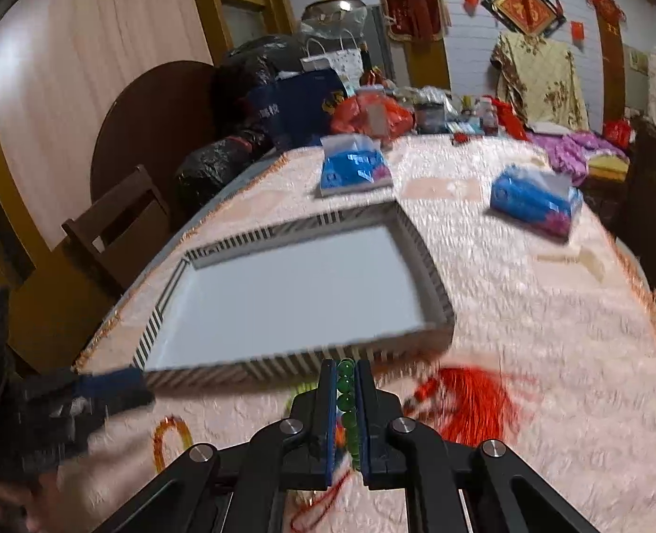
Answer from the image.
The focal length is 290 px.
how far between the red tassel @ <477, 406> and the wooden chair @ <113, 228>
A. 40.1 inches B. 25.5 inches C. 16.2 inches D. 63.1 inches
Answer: A.
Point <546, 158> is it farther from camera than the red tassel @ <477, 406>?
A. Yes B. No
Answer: A.
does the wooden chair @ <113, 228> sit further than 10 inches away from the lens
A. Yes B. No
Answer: A.
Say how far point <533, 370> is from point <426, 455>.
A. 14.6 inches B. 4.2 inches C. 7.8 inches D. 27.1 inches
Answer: C.
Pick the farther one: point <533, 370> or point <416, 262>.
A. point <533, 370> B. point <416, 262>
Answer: B.
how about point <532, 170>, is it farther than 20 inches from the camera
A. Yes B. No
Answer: B.
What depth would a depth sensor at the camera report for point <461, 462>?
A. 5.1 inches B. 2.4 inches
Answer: B.
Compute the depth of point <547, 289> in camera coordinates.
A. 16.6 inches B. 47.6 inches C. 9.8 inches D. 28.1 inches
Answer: C.
